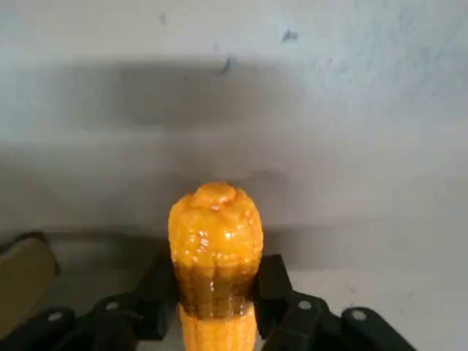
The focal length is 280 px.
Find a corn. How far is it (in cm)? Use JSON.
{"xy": [215, 226], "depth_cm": 11.6}
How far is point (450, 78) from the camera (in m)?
0.139
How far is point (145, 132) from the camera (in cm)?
15.0
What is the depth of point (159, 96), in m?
0.144
